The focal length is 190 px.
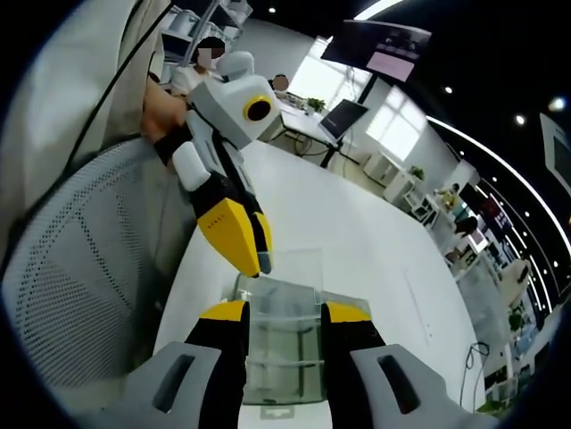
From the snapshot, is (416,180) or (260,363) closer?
(260,363)

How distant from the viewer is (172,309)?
0.608ft

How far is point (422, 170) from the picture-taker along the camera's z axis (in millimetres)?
3293

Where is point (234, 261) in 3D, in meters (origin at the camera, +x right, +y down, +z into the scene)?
(-0.032, 0.026, 0.110)

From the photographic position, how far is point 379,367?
0.145ft

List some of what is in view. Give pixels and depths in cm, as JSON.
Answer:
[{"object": "divider", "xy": [294, 268], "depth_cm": 12.3}, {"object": "box", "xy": [278, 380], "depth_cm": 17.2}]

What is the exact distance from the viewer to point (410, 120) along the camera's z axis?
385.9 cm

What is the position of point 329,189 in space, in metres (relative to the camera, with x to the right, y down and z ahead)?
(0.157, -0.106, 0.664)

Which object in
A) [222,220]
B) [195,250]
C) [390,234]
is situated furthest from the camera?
[390,234]

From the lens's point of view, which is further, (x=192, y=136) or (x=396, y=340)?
(x=396, y=340)

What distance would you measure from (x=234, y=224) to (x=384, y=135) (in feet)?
17.684

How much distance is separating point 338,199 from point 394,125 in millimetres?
5009

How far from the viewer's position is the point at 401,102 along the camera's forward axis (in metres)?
3.644

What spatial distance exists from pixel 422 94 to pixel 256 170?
5.275 meters

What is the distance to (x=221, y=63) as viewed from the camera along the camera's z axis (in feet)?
0.380

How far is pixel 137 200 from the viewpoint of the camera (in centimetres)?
18.8

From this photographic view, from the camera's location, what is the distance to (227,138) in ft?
0.541

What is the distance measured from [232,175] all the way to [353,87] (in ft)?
16.610
